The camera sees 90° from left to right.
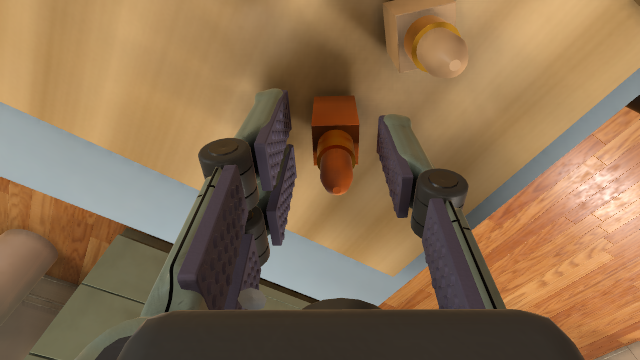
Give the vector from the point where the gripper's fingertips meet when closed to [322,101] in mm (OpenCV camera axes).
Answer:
(-5, -28, 23)

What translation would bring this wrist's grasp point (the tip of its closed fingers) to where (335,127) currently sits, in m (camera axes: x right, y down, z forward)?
(0.000, -0.012, 0.002)

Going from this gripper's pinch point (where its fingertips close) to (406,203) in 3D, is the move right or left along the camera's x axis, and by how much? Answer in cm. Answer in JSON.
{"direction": "right", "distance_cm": 2.3}

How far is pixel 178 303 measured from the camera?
58mm

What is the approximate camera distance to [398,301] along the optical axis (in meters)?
1.694

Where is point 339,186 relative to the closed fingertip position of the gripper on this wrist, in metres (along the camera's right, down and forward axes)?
(0.001, 0.013, -0.019)

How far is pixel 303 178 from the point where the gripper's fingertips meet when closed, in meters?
0.062

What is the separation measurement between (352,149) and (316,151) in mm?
19

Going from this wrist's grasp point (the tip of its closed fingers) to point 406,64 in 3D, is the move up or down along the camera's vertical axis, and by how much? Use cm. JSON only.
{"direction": "up", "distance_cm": 3.2}

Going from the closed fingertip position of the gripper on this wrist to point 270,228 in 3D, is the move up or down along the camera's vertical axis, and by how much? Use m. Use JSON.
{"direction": "down", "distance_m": 0.028}

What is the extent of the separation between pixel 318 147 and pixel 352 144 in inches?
0.55

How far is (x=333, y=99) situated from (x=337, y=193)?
6.1cm

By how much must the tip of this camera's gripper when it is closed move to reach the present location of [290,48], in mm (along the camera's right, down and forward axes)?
(-20, -51, 17)

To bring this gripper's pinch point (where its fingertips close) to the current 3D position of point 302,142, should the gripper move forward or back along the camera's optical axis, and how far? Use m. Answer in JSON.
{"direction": "forward", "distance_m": 0.045}

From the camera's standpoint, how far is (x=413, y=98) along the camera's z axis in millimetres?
162

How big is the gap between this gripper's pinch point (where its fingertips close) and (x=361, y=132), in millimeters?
47

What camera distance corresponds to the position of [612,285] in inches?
62.13

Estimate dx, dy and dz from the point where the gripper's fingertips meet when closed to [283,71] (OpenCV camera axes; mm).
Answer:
(-24, -42, 23)

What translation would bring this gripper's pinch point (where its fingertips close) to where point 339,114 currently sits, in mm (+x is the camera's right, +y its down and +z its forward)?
(2, -19, 10)

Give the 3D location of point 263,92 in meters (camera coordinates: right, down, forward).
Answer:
(-0.023, -0.035, 0.130)
